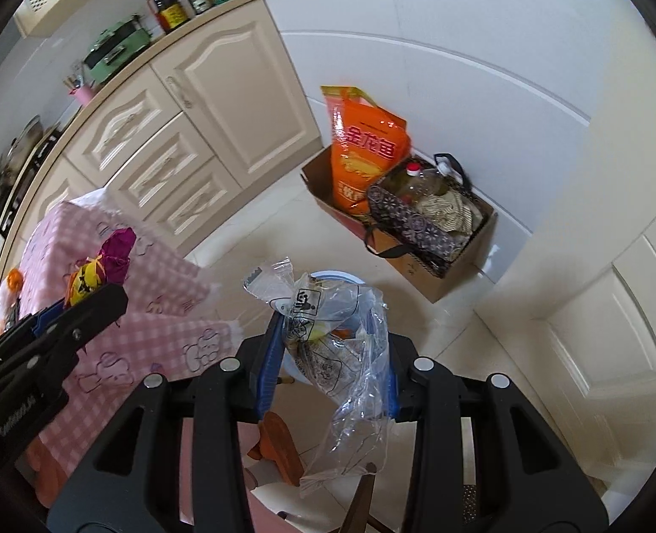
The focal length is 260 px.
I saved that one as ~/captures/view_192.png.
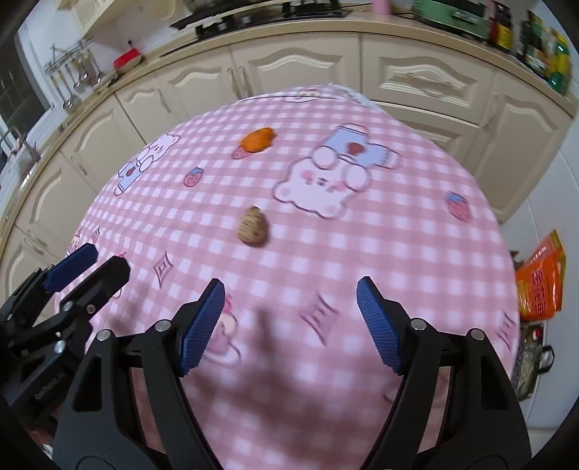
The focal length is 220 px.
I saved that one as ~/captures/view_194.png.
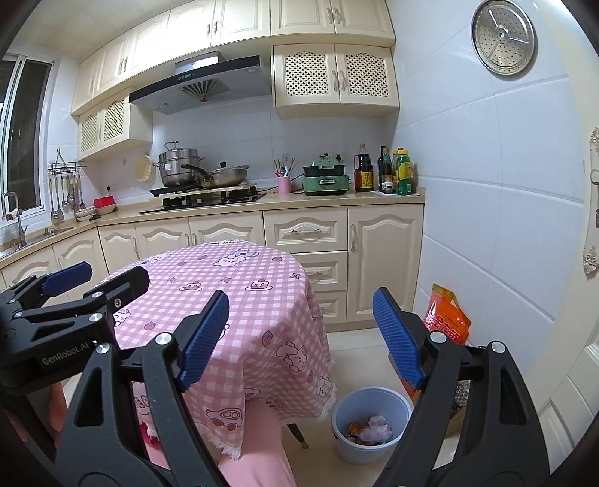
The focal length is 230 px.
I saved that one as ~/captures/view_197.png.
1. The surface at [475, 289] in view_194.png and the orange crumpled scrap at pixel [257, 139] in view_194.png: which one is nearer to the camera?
The surface at [475, 289] in view_194.png
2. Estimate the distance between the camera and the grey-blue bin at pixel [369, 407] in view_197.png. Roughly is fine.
62 centimetres
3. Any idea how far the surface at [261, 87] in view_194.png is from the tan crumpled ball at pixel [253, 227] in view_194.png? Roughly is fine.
67 centimetres
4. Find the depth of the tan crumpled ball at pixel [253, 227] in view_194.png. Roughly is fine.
17 centimetres
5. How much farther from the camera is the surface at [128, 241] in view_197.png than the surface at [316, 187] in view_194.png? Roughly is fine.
95 centimetres
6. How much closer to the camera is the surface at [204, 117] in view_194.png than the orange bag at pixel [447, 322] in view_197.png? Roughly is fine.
44 centimetres
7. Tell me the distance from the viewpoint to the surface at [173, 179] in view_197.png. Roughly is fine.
129 centimetres
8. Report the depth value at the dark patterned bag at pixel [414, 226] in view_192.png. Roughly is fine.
54 centimetres
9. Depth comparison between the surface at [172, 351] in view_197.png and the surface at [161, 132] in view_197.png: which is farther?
The surface at [161, 132] in view_197.png
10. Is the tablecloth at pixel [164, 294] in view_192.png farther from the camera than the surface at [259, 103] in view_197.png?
No
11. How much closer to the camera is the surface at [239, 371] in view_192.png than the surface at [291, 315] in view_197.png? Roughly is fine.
29 centimetres
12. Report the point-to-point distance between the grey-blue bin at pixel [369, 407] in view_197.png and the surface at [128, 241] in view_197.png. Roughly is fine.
152 centimetres
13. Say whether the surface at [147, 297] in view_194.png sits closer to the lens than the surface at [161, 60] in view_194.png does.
Yes
